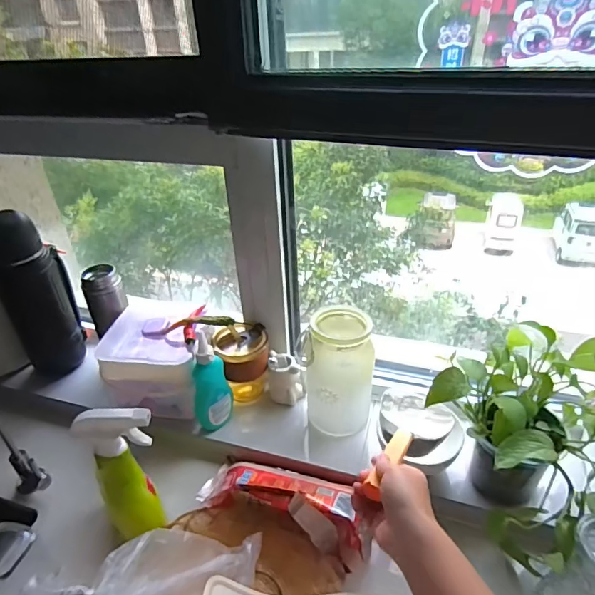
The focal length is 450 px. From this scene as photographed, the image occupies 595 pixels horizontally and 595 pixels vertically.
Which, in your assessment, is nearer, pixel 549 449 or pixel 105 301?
pixel 549 449

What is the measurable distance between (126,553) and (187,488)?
0.742 feet

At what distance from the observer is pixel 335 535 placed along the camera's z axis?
0.551 meters

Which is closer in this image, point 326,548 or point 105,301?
point 326,548

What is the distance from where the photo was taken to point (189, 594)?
0.489 metres

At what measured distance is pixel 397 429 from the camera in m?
0.558

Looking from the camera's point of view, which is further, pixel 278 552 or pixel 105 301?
pixel 105 301

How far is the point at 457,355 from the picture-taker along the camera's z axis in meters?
0.608

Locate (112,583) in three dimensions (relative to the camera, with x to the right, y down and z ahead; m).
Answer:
(-0.175, 0.270, 0.417)

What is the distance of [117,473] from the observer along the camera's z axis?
54.2 centimetres

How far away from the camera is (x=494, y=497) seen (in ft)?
1.906

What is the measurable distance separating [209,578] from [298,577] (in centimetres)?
10.5

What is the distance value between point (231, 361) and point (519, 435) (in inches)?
15.96

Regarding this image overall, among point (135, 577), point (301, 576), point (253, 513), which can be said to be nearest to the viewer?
point (135, 577)

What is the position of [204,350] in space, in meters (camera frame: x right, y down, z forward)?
(-0.132, 0.075, 0.635)

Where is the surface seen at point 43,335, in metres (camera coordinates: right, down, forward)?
(-0.446, 0.067, 0.784)

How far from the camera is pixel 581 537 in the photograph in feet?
1.359

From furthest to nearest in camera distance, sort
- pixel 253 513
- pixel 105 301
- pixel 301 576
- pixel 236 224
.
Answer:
1. pixel 105 301
2. pixel 236 224
3. pixel 253 513
4. pixel 301 576

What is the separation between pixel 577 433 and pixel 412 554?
30.7 cm

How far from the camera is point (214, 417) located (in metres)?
0.680

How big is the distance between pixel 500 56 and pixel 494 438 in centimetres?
40.0

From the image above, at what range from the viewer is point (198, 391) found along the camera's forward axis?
65.8cm

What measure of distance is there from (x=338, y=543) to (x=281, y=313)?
1.092 ft
